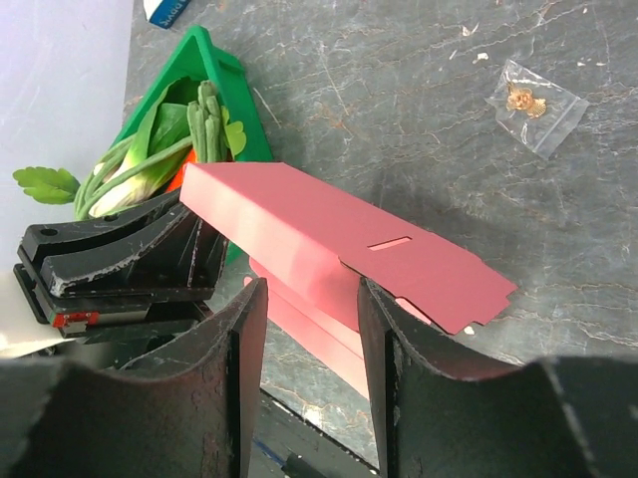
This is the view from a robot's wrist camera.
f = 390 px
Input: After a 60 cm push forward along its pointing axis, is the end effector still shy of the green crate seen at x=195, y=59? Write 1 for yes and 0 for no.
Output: 0
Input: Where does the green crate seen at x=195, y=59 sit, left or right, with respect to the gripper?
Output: Left.
